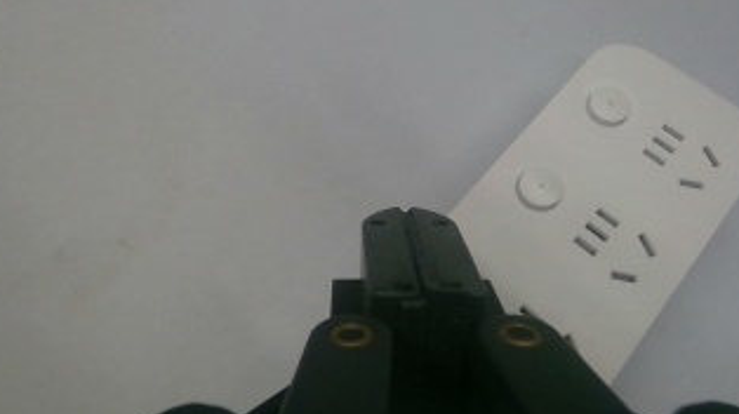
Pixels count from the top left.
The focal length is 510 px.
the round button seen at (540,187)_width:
1.4 centimetres
